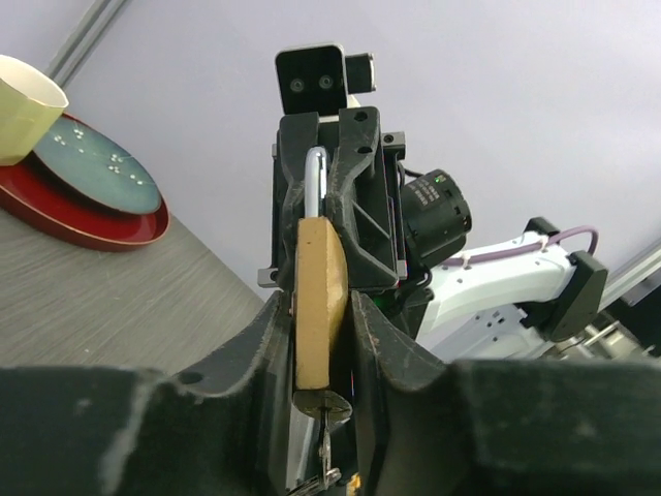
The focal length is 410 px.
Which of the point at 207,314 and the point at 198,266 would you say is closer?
the point at 207,314

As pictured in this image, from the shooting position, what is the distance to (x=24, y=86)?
1.484 feet

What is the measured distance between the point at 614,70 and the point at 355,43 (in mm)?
440

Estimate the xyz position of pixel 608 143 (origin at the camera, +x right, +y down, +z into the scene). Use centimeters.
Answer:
(48.9, -18.9, 70.6)

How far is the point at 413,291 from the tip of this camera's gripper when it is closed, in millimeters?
184

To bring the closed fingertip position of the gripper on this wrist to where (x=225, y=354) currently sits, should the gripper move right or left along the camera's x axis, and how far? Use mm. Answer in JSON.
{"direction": "left", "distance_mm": 19}

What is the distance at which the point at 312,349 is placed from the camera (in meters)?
0.105

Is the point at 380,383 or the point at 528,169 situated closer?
the point at 380,383

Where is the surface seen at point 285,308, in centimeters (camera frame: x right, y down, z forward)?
(-1.4, 1.7, 12.2)

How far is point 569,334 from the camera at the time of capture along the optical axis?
46.0cm

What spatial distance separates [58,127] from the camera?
0.622 m

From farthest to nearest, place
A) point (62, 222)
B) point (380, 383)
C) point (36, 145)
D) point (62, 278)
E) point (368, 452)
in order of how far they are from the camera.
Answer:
point (36, 145) → point (62, 222) → point (62, 278) → point (368, 452) → point (380, 383)

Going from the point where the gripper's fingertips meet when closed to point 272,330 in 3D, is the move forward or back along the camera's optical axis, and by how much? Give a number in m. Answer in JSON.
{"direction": "back", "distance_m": 0.047}

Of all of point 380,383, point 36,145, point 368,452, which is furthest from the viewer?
point 36,145

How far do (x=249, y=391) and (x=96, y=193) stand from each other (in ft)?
2.085

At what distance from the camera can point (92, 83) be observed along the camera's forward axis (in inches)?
29.56

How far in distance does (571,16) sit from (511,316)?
53.8cm

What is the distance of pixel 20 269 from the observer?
0.419 m

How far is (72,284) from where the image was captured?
457 mm

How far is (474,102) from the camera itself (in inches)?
27.88

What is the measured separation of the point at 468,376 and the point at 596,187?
84.3 centimetres

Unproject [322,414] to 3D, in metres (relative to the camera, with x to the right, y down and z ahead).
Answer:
(-0.003, 0.049, 0.120)

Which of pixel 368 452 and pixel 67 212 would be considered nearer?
pixel 368 452

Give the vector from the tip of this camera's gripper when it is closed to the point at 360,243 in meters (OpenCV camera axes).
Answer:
(0.018, -0.022, 0.048)

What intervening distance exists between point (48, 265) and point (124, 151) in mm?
330

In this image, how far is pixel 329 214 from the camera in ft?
0.439

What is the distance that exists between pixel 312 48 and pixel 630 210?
747 millimetres
